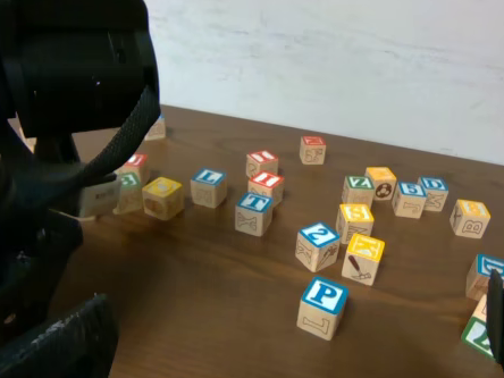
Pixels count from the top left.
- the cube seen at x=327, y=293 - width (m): 0.03
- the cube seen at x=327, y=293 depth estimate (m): 0.28
